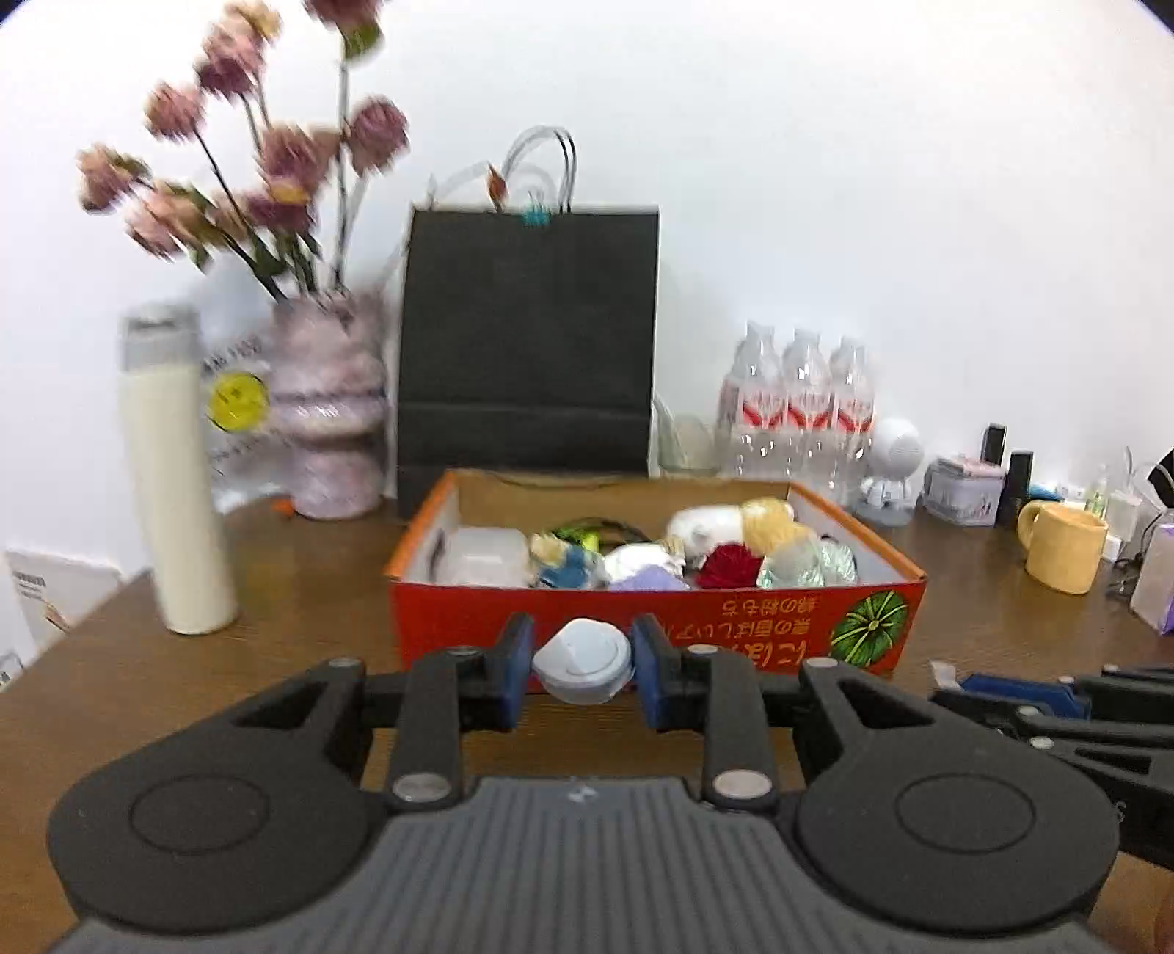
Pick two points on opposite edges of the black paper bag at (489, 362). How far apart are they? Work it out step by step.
Real size ≈ 24.7 cm
Edge pixels: (399, 361), (653, 365)
Size in pixels = √((653 - 399)² + (365 - 361)²) = 254 px
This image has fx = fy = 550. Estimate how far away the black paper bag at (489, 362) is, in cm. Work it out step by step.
Depth = focal length · real size / size in pixels = 550 · 24.7 / 254 = 53.5 cm
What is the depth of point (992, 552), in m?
0.533
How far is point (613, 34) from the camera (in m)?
0.489
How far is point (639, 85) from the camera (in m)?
0.515
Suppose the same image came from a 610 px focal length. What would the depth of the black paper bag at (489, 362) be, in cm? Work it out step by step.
Depth = focal length · real size / size in pixels = 610 · 24.7 / 254 = 59.3 cm
